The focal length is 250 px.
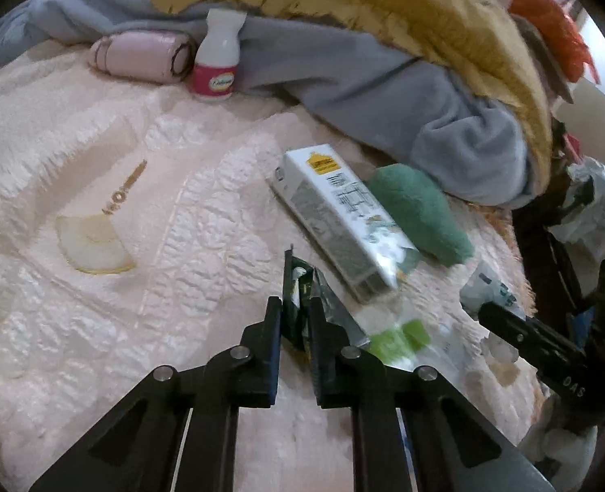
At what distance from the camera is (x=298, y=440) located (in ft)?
0.36

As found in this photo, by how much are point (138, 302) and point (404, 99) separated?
28.0cm

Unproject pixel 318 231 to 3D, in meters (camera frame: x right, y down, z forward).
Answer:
(0.011, -0.010, 0.172)

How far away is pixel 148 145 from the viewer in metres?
0.17

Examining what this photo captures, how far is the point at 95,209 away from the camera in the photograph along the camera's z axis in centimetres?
12.9

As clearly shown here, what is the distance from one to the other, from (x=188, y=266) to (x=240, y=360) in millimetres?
89

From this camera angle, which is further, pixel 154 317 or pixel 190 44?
pixel 190 44

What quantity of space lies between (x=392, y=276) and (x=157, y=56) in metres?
0.32

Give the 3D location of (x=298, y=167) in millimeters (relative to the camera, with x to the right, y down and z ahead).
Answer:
(-3, -54, 166)

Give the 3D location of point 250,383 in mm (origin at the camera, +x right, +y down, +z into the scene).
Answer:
(-16, 42, 67)

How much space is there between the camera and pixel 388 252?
157mm

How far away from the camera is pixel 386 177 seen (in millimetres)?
197

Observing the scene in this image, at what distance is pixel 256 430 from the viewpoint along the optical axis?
10.5 cm

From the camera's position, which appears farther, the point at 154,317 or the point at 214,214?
the point at 214,214

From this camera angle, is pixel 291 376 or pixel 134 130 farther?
pixel 134 130

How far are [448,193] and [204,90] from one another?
1.050ft

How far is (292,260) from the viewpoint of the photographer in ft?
0.42

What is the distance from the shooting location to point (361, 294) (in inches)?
6.50

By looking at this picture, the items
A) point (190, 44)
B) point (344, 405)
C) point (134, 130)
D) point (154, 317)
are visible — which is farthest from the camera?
point (190, 44)

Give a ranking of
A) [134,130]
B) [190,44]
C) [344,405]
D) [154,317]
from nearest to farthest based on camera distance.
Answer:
[344,405] < [154,317] < [134,130] < [190,44]

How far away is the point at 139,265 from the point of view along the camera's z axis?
5.06 inches

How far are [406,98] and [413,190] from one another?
101mm

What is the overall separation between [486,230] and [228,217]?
0.32m
